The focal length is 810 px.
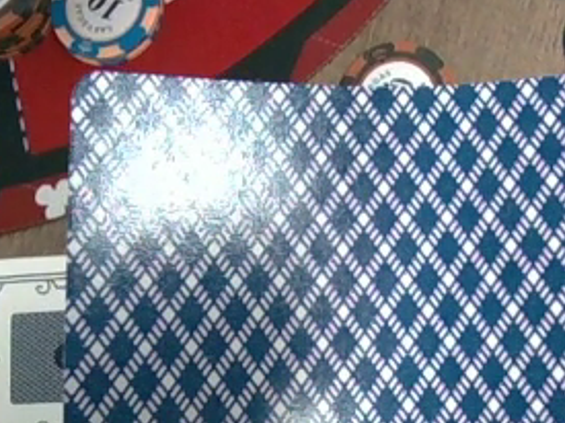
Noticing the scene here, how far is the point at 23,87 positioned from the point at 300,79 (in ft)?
0.33

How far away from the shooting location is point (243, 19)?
29.0 centimetres

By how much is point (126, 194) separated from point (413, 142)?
0.088 feet

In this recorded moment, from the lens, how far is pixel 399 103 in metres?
0.08

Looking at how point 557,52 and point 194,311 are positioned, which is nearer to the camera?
point 194,311

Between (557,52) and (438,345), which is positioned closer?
(438,345)

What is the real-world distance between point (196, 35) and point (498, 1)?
107 mm

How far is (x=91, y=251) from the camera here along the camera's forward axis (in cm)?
7.5

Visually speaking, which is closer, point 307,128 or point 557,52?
point 307,128

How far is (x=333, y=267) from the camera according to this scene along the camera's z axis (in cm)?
7.4

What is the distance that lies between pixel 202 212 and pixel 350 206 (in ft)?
0.04

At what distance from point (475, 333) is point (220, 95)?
33 millimetres

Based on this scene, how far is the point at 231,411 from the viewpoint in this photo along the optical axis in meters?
0.07

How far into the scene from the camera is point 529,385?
0.230 feet

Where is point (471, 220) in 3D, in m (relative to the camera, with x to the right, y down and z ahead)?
(0.018, 0.001, 0.073)

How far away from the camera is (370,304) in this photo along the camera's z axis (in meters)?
0.07

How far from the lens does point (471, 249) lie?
7.3 centimetres

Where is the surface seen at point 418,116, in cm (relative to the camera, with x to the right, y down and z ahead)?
(1.3, -0.9, 7.5)

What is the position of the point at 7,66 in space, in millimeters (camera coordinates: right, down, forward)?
(-98, -52, 307)

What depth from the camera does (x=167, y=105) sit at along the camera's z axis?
0.255 ft
